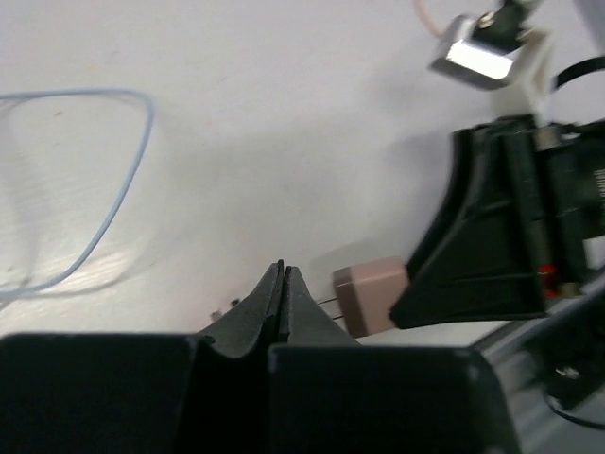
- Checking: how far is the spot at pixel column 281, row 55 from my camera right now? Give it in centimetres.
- 32.4 cm
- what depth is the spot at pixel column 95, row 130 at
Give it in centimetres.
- 26.6 cm
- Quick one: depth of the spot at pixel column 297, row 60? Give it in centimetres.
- 32.8 cm
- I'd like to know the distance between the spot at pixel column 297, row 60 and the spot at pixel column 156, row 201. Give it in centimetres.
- 17.6 cm
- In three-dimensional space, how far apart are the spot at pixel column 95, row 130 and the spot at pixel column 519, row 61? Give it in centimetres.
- 27.1 cm
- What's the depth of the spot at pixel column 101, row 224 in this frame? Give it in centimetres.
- 25.4 cm
